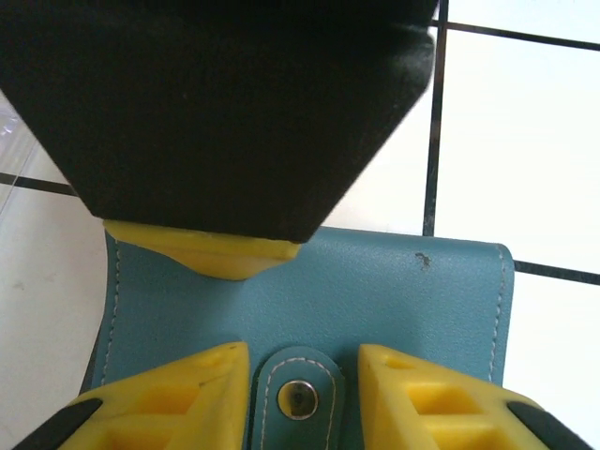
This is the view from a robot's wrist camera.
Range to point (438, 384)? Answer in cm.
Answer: I'd estimate 7 cm.
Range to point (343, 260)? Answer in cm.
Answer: I'd estimate 9 cm.
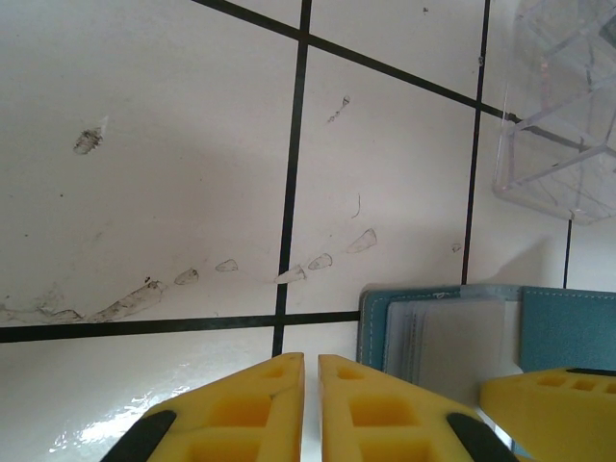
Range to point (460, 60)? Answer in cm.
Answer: I'd estimate 18 cm.
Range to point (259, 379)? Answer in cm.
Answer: I'd estimate 8 cm.
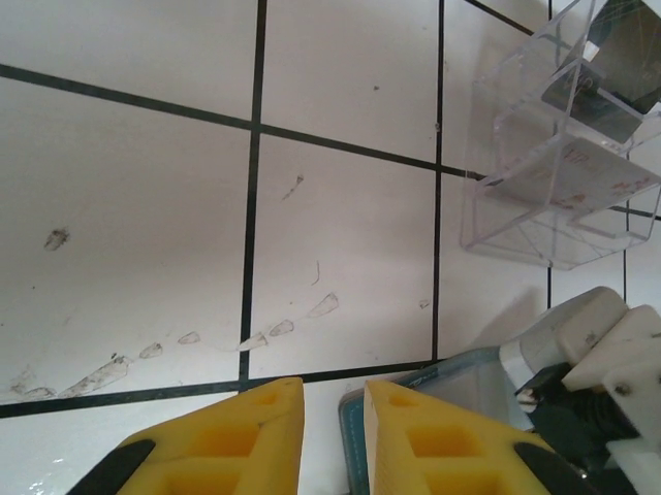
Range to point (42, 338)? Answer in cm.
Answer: I'd estimate 12 cm.
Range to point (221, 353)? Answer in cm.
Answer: I'd estimate 15 cm.
